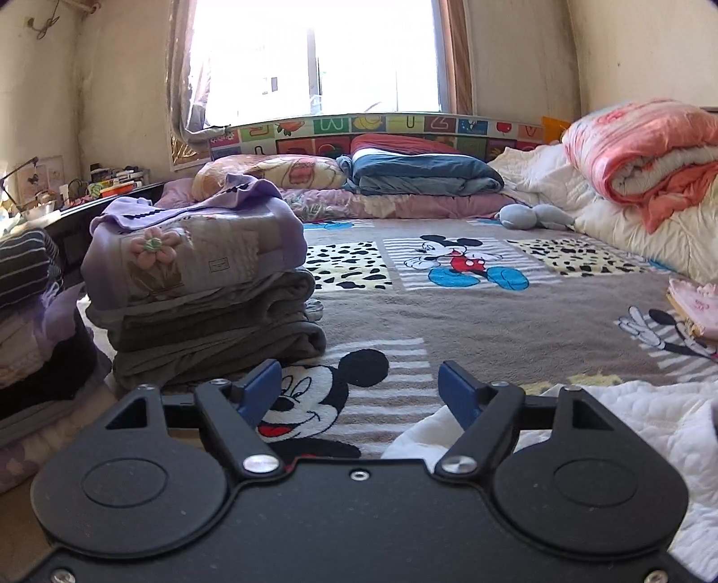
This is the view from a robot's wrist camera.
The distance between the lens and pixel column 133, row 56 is 46.0 in.
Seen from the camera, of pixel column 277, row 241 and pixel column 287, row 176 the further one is pixel column 287, row 176.
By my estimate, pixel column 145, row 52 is 46.2 in from the camera.
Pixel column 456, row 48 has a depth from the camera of 51.5 in.
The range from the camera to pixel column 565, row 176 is 40.1 in.
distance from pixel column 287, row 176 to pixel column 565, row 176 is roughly 40.8 in
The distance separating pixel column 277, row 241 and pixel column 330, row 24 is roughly 65.7 in.
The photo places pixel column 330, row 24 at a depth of 51.8 in.
